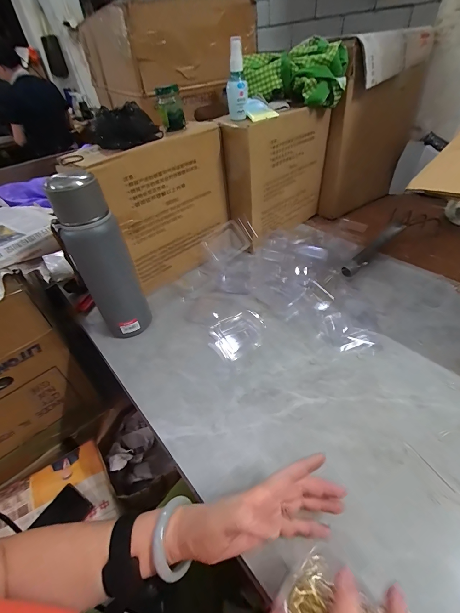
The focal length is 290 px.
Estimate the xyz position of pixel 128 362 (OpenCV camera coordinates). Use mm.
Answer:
(-173, 95, 493)

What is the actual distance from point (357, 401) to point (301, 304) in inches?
7.81

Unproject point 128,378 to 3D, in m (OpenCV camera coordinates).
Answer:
(-0.163, 0.116, 0.465)

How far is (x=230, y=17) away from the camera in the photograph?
676 millimetres

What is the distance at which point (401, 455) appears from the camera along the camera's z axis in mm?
353

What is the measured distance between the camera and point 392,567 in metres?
0.28

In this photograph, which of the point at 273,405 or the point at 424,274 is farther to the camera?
the point at 424,274

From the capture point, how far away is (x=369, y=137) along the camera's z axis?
743 millimetres

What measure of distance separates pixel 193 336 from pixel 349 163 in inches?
24.25

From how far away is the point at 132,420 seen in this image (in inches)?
29.32

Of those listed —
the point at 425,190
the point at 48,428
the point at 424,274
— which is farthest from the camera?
the point at 48,428

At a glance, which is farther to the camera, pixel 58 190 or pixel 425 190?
pixel 425 190

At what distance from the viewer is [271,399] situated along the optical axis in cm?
42.4

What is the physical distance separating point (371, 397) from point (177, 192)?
0.49 meters

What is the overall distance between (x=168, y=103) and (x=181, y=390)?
50.5 cm

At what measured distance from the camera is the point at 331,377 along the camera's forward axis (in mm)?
442

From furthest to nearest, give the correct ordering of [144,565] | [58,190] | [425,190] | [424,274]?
[424,274], [425,190], [58,190], [144,565]

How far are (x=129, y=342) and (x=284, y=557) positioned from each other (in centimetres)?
39.0

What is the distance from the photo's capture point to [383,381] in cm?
42.7

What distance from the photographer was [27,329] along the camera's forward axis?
0.56 metres

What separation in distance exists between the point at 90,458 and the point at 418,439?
25.17 inches

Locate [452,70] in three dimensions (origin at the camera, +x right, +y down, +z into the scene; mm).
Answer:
(572, -608, 748)

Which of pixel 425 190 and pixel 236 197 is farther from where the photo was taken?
pixel 236 197
